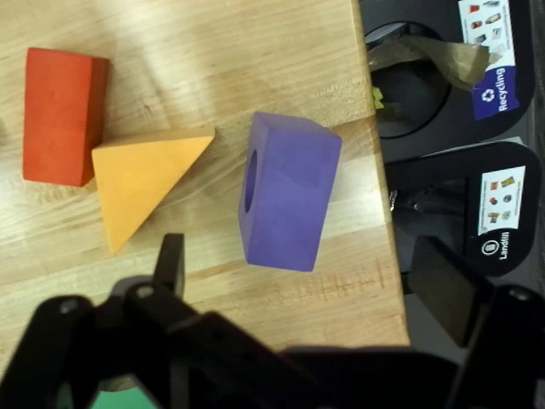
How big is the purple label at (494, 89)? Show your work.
Actual size ≈ 7.7 cm
Edge pixels: (491, 69), (498, 112)
Size in pixels = √((498 - 491)² + (112 - 69)²) = 44 px
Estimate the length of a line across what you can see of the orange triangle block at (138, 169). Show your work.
Actual size ≈ 4.7 cm
Edge pixels: (106, 142), (166, 193)
Size in pixels = √((166 - 106)² + (193 - 142)²) = 79 px
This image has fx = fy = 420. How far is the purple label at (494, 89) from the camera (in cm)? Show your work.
Depth = focal length · actual size / size in pixels = 420 · 7.7 / 44 = 73.5 cm
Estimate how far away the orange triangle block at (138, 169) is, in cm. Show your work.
Depth = focal length · actual size / size in pixels = 420 · 4.7 / 79 = 25.0 cm
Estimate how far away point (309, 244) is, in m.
0.23
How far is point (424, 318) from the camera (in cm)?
115.2
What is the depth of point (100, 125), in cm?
27.1
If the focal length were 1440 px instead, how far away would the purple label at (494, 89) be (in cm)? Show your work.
Depth = focal length · actual size / size in pixels = 1440 · 7.7 / 44 = 252.0 cm
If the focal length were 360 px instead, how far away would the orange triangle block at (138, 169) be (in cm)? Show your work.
Depth = focal length · actual size / size in pixels = 360 · 4.7 / 79 = 21.4 cm
